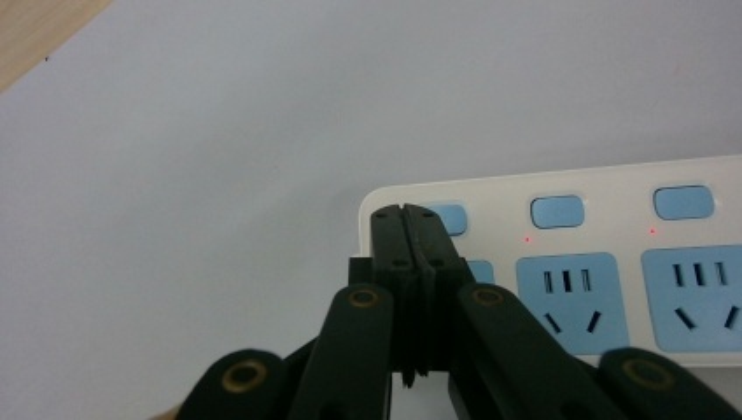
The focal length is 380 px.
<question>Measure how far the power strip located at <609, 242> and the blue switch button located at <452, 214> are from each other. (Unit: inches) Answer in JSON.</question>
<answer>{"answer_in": 2.2}</answer>
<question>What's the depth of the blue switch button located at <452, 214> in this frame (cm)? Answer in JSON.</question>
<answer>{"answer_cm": 14.6}</answer>
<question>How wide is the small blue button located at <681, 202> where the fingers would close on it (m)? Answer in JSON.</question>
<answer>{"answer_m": 0.011}</answer>
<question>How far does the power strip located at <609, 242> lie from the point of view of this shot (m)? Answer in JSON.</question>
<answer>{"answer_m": 0.135}</answer>
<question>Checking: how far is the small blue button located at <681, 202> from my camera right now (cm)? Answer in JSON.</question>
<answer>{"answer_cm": 13.3}</answer>
